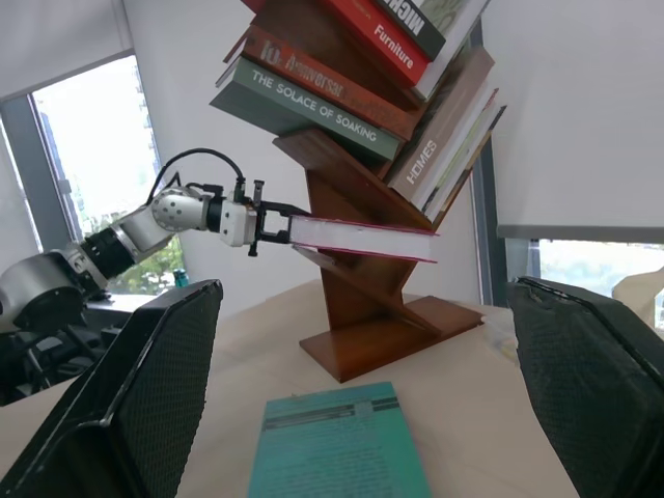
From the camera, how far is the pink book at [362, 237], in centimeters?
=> 47.9 cm.
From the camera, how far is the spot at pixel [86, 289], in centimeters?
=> 45.1 cm.
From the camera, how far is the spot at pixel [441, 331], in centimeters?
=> 60.2 cm.
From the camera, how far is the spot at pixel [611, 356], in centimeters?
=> 6.4 cm.
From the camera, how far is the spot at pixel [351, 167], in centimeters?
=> 48.4 cm.
